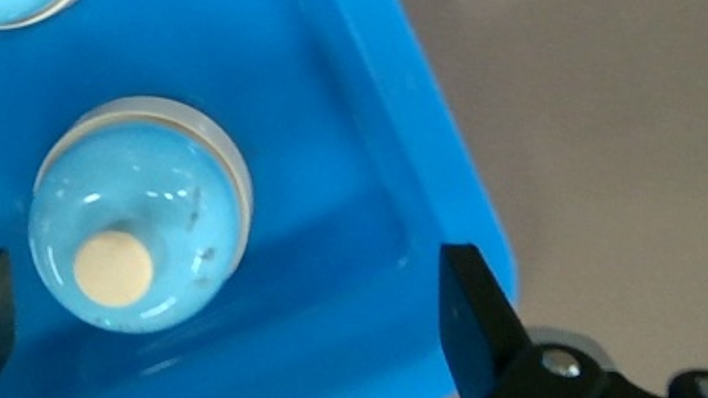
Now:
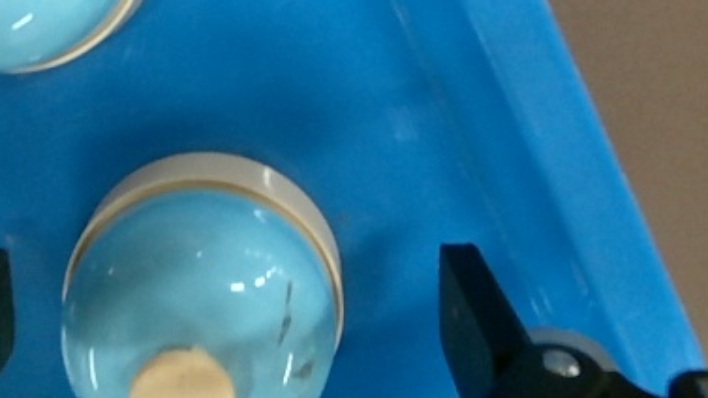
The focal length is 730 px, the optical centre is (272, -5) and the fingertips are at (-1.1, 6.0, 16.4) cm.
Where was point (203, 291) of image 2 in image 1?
[134, 193]
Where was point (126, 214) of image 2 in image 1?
[83, 138]
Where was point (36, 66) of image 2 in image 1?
[13, 24]
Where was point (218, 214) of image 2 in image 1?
[151, 139]
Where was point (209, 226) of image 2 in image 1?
[143, 147]
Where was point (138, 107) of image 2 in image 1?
[95, 60]
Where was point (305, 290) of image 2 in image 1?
[211, 194]
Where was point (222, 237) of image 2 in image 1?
[152, 155]
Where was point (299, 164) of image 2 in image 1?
[220, 109]
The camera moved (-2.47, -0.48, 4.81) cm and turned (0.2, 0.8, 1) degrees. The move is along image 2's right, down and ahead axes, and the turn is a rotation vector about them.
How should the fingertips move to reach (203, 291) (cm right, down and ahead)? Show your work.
Same point in image 1: (134, 193)
Lens distortion: small
With the camera's turn undone = (134, 193) rotated by (-0.2, -0.8, -1) degrees = (127, 199)
Parallax in y = 199 - 291 = -92 px
Pixels from centre = 199 - (-5) = 204 px
Depth = (focal length × move down - pixels from centre × move ahead) / parallax = (730 × (-0.48) - 204 × 4.81) / (-92) = (-350.4 - 981.24) / (-92) = -1331.64 / (-92) = 14.5 cm
Right of the camera = (x - centre x) × depth / focal length = (203 - 272) × 14.5 / 730 = -1.4 cm
Down from the camera = (y - centre y) × depth / focal length = (291 - (-5)) × 14.5 / 730 = 5.9 cm
From the fingertips = (right, down, depth) - fingertips = (-1.4, 5.9, 14.5) - (-1.1, 6.0, 16.4) = (-0.3, -0.1, -1.9) cm
If I closed now, would that point be between the fingertips? yes
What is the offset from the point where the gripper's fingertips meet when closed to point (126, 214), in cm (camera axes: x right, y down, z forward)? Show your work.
Same point in image 1: (83, 138)
Lens distortion: small
With the camera's turn undone = (83, 138) rotated by (-0.2, -0.8, -1) degrees = (75, 145)
Parallax in y = 145 - 214 = -69 px
Pixels from centre = 145 - (-5) = 150 px
Depth = (focal length × move down - pixels from centre × move ahead) / parallax = (730 × (-0.48) - 150 × 4.81) / (-69) = (-350.4 - 721.5) / (-69) = -1071.9 / (-69) = 15.5 cm
Right of the camera = (x - centre x) × depth / focal length = (126 - 272) × 15.5 / 730 = -3.1 cm
Down from the camera = (y - centre y) × depth / focal length = (214 - (-5)) × 15.5 / 730 = 4.7 cm
From the fingertips = (right, down, depth) - fingertips = (-3.1, 4.7, 15.5) - (-1.1, 6.0, 16.4) = (-2.0, -1.3, -0.9) cm
If I closed now, would that point be between the fingertips? maybe
